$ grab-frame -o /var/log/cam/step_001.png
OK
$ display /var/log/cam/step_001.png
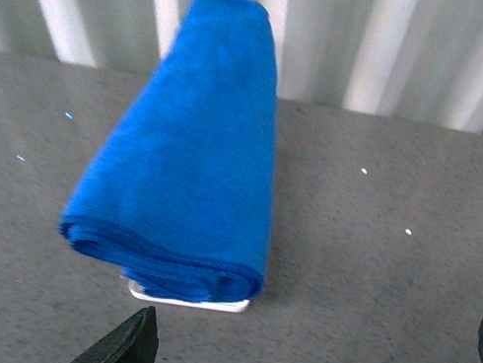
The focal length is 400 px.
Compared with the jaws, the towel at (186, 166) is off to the left.
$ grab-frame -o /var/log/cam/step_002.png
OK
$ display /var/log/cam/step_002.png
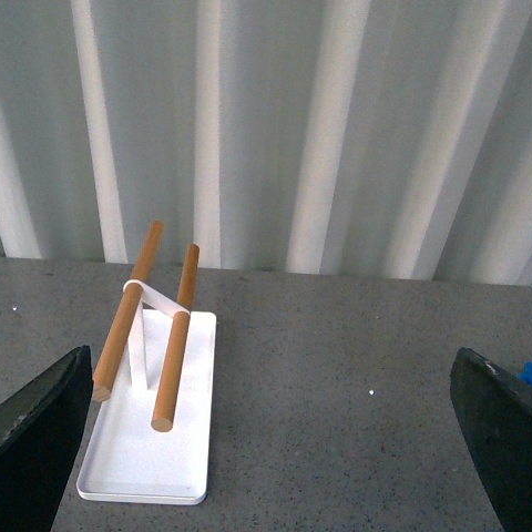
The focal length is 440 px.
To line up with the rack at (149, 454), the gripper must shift left.
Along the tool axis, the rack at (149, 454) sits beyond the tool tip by 18.8 centimetres.
